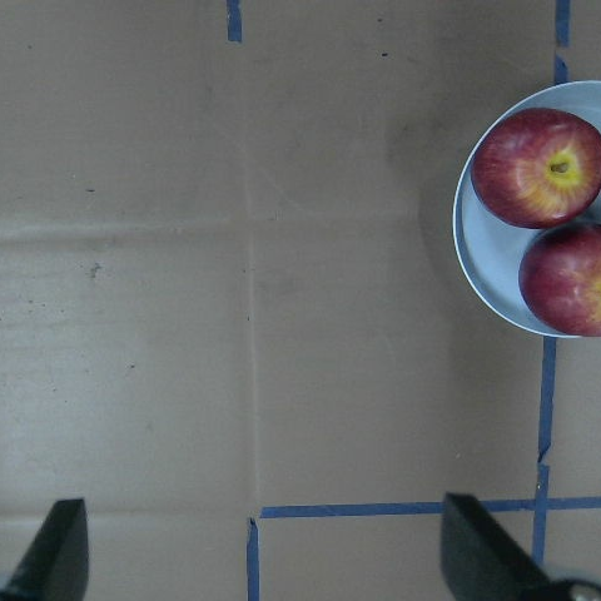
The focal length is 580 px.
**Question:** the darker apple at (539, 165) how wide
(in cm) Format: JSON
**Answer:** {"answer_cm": 7.6}

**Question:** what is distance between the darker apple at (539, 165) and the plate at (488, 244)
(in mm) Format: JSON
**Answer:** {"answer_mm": 80}

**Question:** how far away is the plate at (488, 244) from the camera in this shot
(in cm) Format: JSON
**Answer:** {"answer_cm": 42.9}

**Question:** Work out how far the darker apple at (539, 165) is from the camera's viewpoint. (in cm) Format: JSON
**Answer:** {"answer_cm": 36.1}

